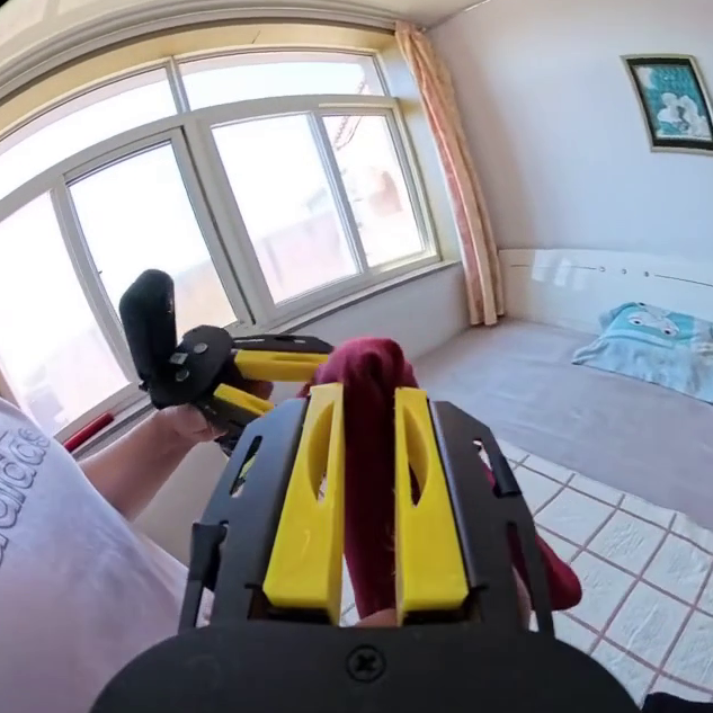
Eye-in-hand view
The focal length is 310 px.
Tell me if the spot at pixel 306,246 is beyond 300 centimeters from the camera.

No.

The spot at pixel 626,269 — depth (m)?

1.426 meters.

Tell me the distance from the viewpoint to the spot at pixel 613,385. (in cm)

Roughly 116.8 centimeters.

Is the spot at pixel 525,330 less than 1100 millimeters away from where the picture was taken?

No.

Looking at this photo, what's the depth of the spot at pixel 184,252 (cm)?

It's about 142.1 centimeters away.

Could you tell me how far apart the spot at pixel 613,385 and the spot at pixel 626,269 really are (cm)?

They're about 80.9 centimeters apart.

